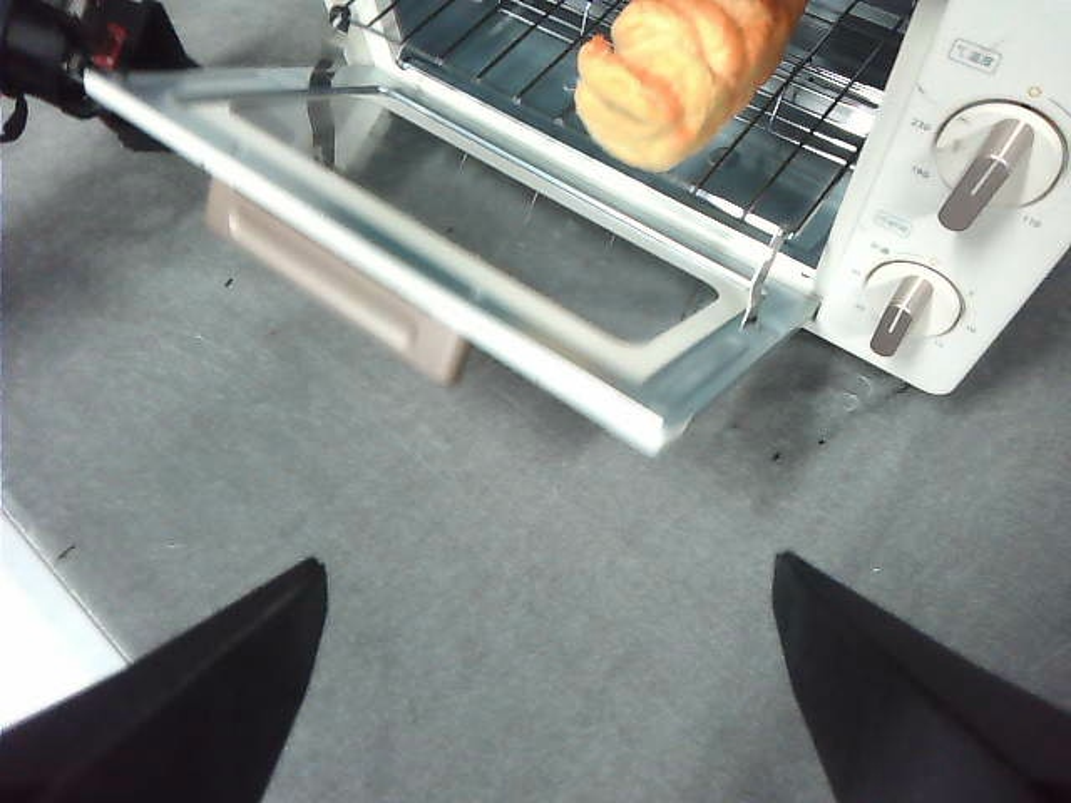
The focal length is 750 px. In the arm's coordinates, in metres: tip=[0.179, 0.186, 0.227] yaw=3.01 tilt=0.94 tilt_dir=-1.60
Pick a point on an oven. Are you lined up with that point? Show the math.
Oven: pixel (1004, 67)
Going straight down, the gripper lands at: (612, 753)
Gap right in the image ≈ 0.121 m
Gap up in the image ≈ 0.148 m
Image right, in the arm's axes = (cos(yaw), sin(yaw)) = (cos(3.01), sin(3.01)) = (-0.991, 0.131)
Image up, in the arm's axes = (-sin(yaw), cos(yaw)) = (-0.131, -0.991)
Move = gap right · image right + gap up · image up = 0.121 · (-0.991, 0.131) + 0.148 · (-0.131, -0.991) = (-0.139, -0.131) m
New position = tip + move = (0.179, 0.186) + (-0.139, -0.131) = (0.040, 0.055) m
Length of the move = √((-0.139)² + (-0.131)²) = 0.191 m
Lined up (within 0.02 m)? 0.191 ≥ 0.02, so no
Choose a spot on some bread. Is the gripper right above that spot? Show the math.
Bread: pixel (686, 67)
Going straight down, the gripper lands at: (612, 753)
Gap right in the image ≈ 0.041 m
Gap up in the image ≈ 0.214 m
Image right, in the arm's axes = (cos(yaw), sin(yaw)) = (cos(3.01), sin(3.01)) = (-0.991, 0.131)
Image up, in the arm's axes = (-sin(yaw), cos(yaw)) = (-0.131, -0.991)
Move = gap right · image right + gap up · image up = 0.041 · (-0.991, 0.131) + 0.214 · (-0.131, -0.991) = (-0.069, -0.207) m
New position = tip + move = (0.179, 0.186) + (-0.069, -0.207) = (0.110, -0.021) m
Length of the move = √((-0.069)² + (-0.207)²) = 0.218 m
Lined up (within 0.02 m)? 0.218 ≥ 0.02, so no
